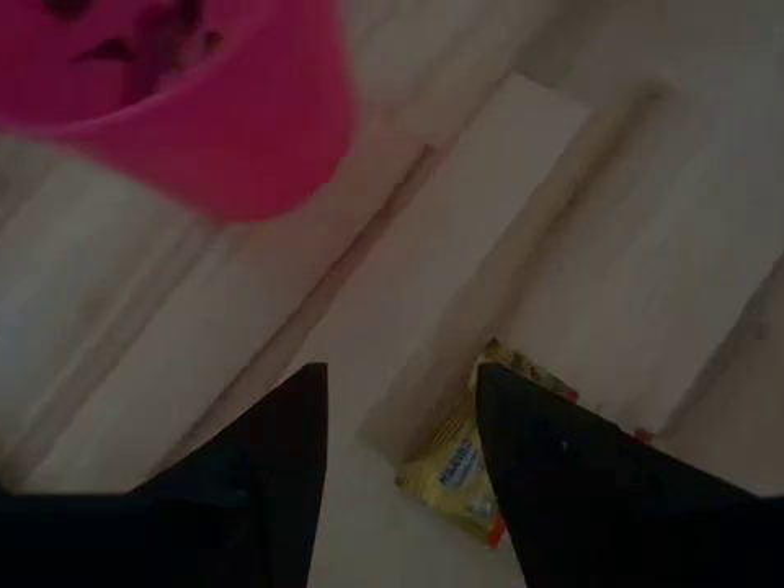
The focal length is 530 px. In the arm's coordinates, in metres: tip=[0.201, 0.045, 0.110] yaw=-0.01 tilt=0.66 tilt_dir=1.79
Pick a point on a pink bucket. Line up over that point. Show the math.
Pink bucket: pixel (232, 138)
Spot straight below the gripper: (432, 425)
Offset right in the picture ≈ -0.062 m
Offset up in the picture ≈ 0.094 m
Picture right, in the arm's axes = (cos(yaw), sin(yaw)) = (cos(-0.01), sin(-0.01)) = (1.000, -0.010)
Picture up, in the arm's axes = (-sin(yaw), cos(yaw)) = (0.010, 1.000)
Move = offset right · picture right + offset up · picture up = -0.062 · (1.000, -0.010) + 0.094 · (0.010, 1.000) = (-0.061, 0.095) m
Goal = tip + move = (0.201, 0.045) + (-0.061, 0.095) = (0.140, 0.140) m
Distance to move = √((-0.061)² + 0.095²) = 0.113 m
Lined up before moving (within 0.02 m)? 0.113 ≥ 0.02, so no
